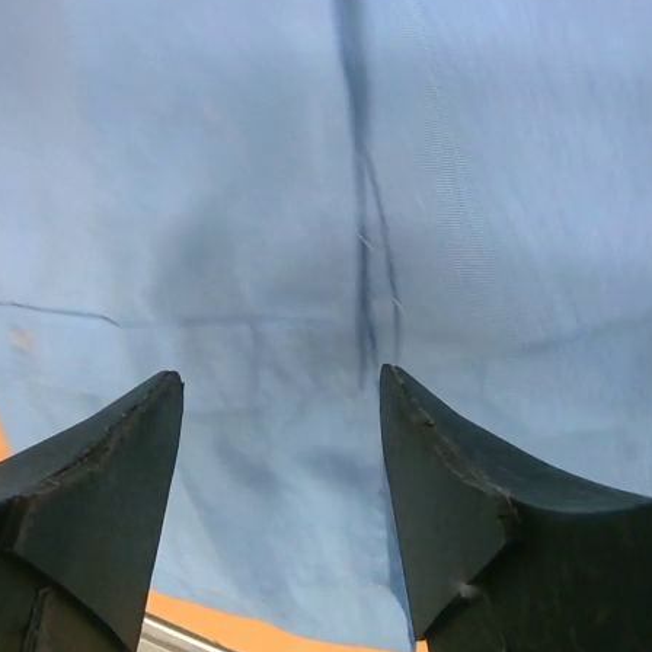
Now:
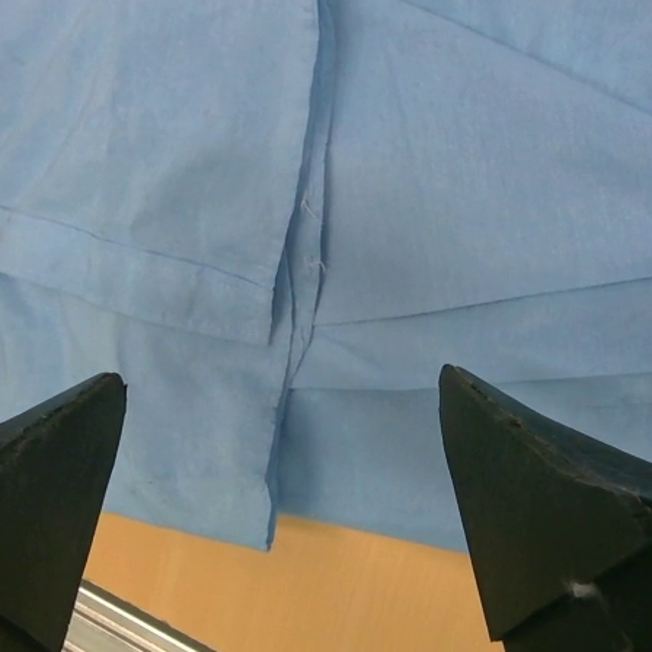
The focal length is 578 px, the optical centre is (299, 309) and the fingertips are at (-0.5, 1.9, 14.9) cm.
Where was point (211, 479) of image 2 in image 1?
[329, 589]
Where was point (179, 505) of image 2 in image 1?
[302, 617]
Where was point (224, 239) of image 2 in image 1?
[276, 282]
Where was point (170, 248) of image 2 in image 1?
[208, 310]
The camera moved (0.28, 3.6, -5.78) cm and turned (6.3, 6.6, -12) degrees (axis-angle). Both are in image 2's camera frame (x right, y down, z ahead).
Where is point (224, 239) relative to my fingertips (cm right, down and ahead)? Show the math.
Match in image 1: (276, 282)
Lens distortion: small
With the camera's turn undone = (276, 282) rotated by (-6.3, -6.6, 12) degrees = (209, 334)
Parallax in y = 334 − 239 = 95 px
Pixels from centre = 334 − 309 = 25 px
Depth = (focal length × move down − pixels from centre × move ahead) / parallax = (578 × 3.6 − 25 × (-5.78)) / 95 = (2080.8 − (-144.5)) / 95 = 2225.3 / 95 = 23.4 cm
Right of the camera = (x − centre x) × depth / focal length = (224 − 299) × 23.4 / 578 = -3.0 cm
Down from the camera = (y − centre y) × depth / focal length = (239 − 309) × 23.4 / 578 = -2.8 cm
From the fingertips = (right, down, depth) − fingertips = (-3.0, -2.8, 23.4) − (-0.5, 1.9, 14.9) = (-2.5, -4.7, 8.5) cm
If I closed now, would that point be between the fingertips? no
